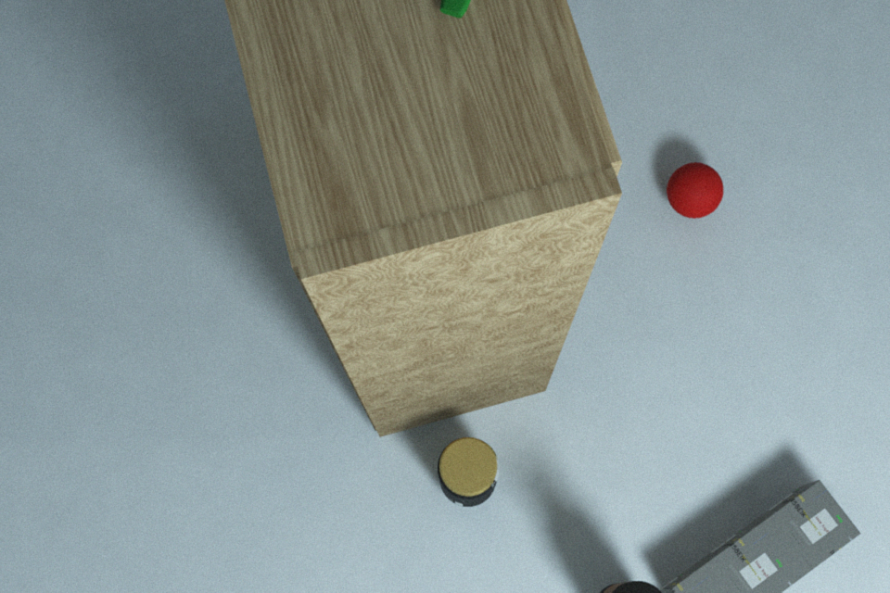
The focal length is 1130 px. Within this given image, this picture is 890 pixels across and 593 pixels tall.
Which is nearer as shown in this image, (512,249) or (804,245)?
(512,249)

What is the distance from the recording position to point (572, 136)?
696 millimetres

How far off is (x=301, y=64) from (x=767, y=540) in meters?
0.775

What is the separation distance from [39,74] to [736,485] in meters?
0.997

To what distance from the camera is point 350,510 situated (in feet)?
4.236

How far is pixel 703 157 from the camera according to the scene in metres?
1.397

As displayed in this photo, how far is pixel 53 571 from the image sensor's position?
1.278 meters

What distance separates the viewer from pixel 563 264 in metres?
0.806

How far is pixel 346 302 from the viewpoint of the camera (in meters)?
0.747

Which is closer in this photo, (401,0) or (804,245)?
(401,0)

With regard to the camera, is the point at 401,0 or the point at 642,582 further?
the point at 642,582

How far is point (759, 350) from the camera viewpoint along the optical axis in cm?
133.2

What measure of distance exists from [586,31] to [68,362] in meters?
0.760

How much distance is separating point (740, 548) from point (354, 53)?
0.748 meters

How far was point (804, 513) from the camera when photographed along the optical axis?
1.214 metres

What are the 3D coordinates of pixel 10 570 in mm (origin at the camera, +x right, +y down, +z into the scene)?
(-491, 310, 1279)

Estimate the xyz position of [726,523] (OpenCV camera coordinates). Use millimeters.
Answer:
(319, 258, 1281)
